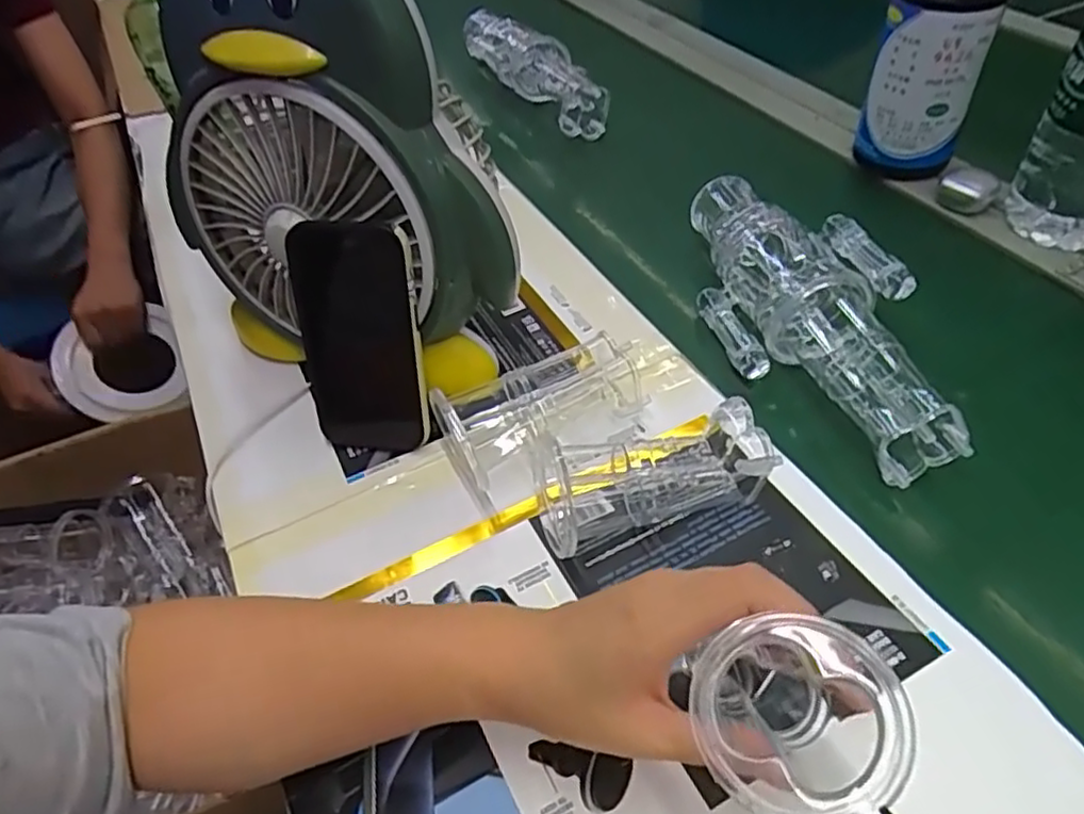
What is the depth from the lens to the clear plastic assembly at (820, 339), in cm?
50.8
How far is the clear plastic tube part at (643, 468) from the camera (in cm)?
42.5
